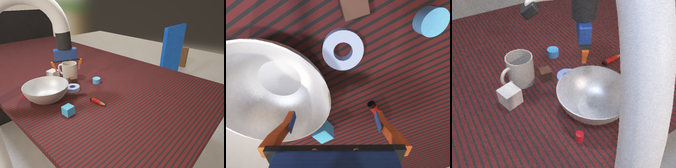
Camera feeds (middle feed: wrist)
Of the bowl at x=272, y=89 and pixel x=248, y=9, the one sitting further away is the bowl at x=272, y=89.
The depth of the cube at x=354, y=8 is 18.1cm.
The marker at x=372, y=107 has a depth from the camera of 30.7cm.
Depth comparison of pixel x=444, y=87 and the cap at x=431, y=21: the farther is pixel x=444, y=87.
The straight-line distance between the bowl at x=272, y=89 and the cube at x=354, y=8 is 21.5cm.
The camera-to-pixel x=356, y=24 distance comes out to 22.5cm.
